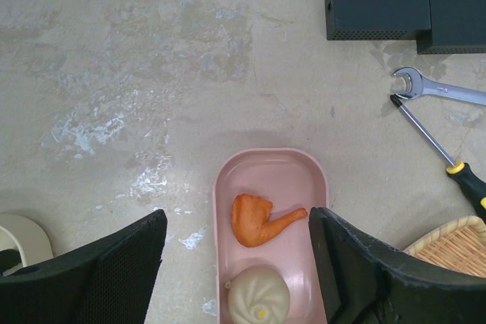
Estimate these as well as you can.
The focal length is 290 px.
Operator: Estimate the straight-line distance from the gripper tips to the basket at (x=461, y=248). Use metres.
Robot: 0.258
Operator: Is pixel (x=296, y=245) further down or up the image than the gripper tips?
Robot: down
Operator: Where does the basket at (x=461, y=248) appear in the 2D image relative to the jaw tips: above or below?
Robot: below
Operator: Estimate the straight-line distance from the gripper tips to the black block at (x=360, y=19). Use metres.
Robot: 0.237
